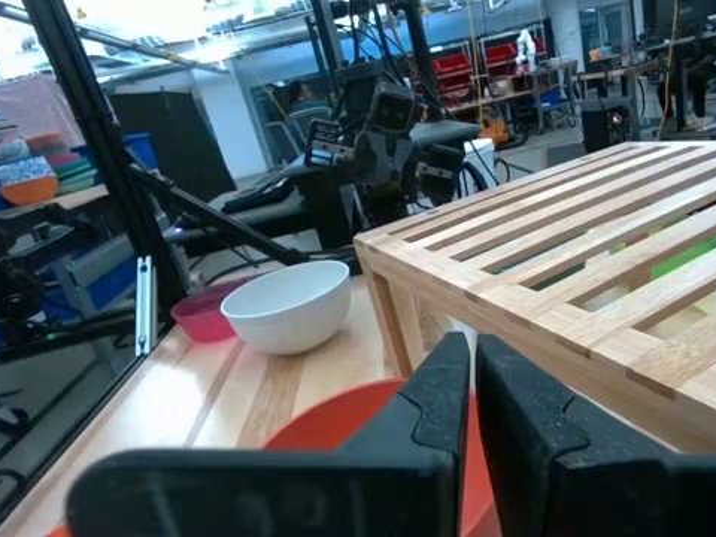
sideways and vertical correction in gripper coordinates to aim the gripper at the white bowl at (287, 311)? Left by 161 mm, down by 167 mm
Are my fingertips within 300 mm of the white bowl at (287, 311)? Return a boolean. False
